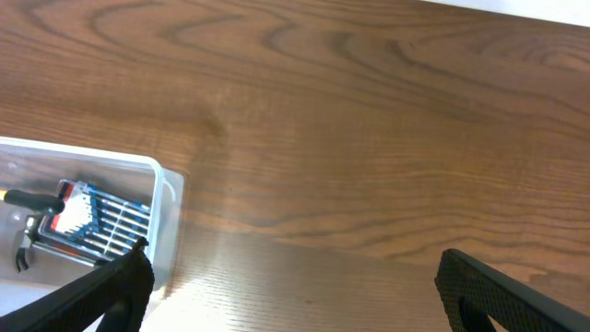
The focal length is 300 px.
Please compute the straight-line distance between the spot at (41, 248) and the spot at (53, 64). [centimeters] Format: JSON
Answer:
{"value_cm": 24.2}
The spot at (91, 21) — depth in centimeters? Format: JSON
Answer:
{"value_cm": 40.6}
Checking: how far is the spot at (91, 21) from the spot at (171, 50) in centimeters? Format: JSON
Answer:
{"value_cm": 12.0}
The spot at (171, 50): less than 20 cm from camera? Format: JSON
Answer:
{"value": false}
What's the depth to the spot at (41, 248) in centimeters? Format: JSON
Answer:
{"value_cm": 36.8}
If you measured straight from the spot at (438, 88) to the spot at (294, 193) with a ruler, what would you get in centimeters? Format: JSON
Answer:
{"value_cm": 23.7}
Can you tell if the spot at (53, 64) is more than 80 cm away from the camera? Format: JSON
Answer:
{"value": false}
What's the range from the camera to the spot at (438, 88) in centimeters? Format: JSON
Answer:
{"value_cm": 39.8}
